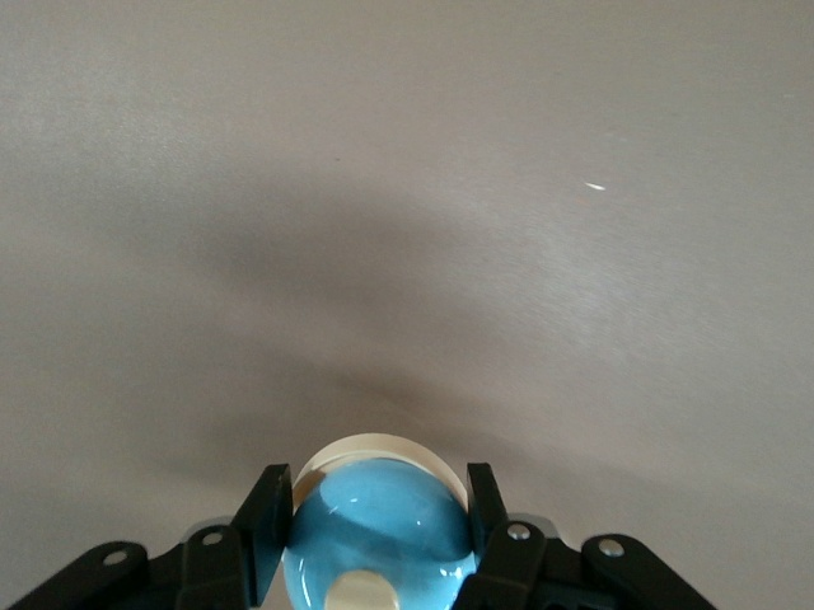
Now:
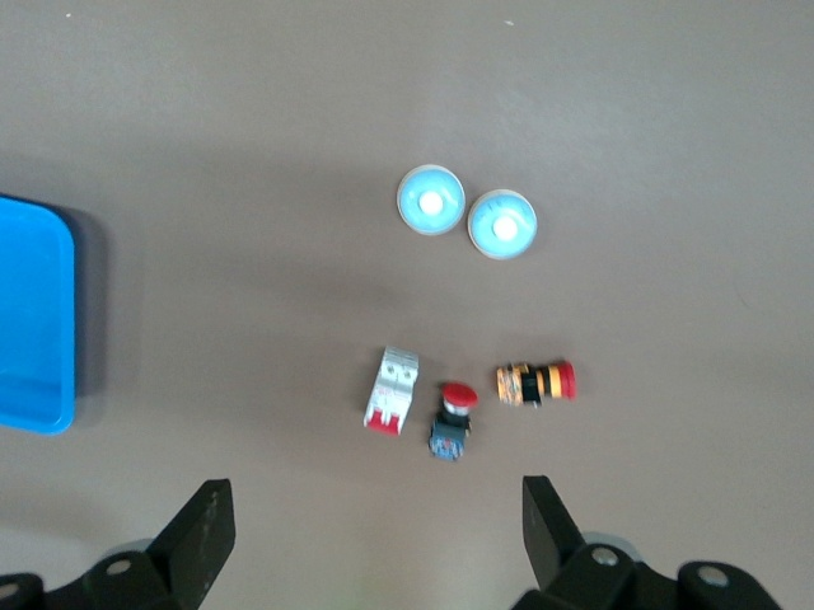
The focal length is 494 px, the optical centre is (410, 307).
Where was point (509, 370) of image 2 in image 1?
out of view
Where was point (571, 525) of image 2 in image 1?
on the gripper
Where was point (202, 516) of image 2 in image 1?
on the gripper
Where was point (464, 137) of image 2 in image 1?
[455, 399]
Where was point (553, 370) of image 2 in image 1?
out of view
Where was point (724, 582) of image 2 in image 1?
on the gripper
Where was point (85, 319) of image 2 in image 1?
out of view
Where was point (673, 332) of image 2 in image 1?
out of view
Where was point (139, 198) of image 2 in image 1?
out of view
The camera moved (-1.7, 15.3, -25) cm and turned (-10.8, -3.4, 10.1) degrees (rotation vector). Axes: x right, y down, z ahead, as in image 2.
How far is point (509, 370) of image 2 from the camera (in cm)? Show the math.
In image 1: out of view, so can't triangulate
Estimated depth ~ 50.9 cm
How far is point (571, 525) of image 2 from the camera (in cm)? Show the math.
In image 1: it moves with the camera, so can't triangulate
Estimated depth ~ 11.9 cm
